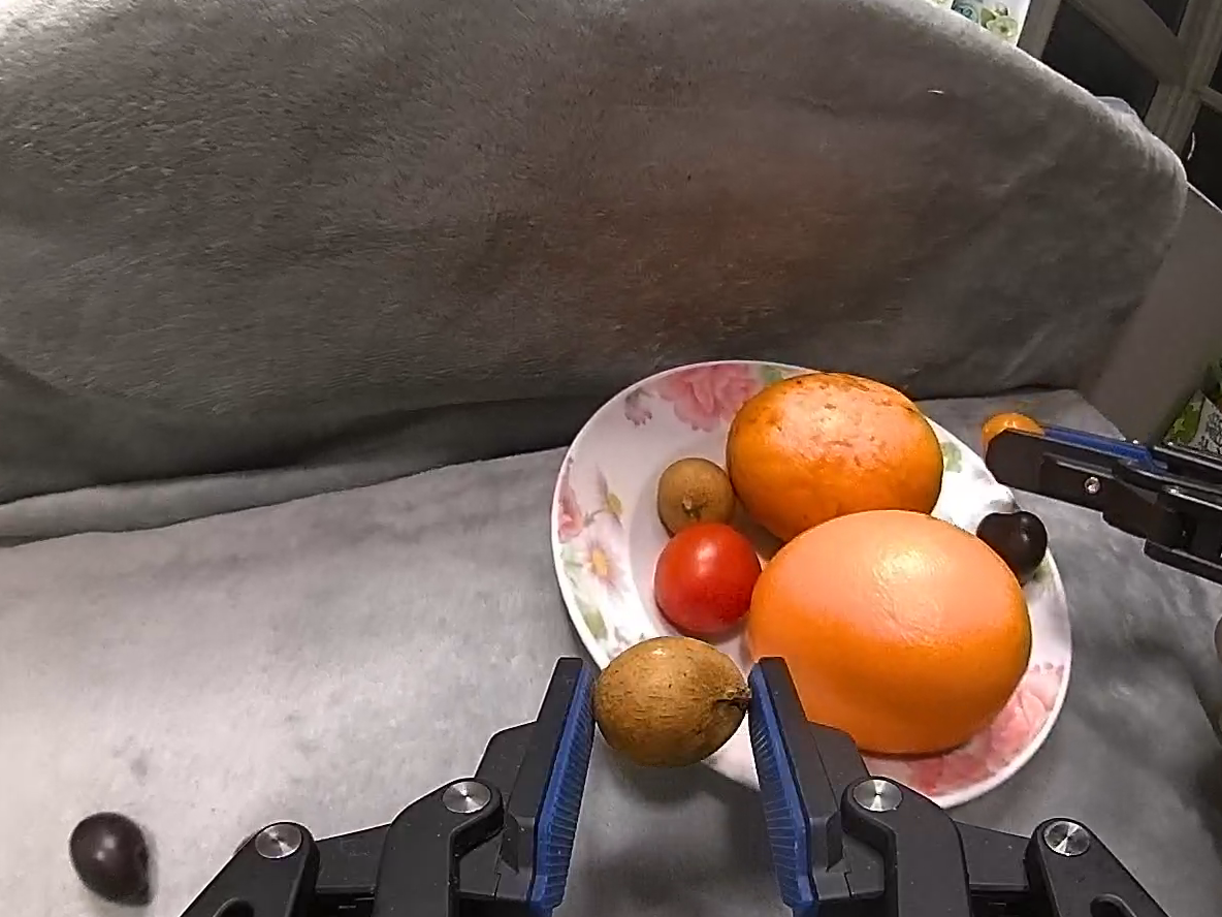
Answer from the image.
the brown fruit at 670,700 width (real): 2.8 cm
the red tomato at 710,565 camera distance: 17.7 cm
camera-nearest of the brown fruit at 670,700 and the floral plate: the brown fruit
sensor-to-large orange at 899,626 distance: 13.4 cm
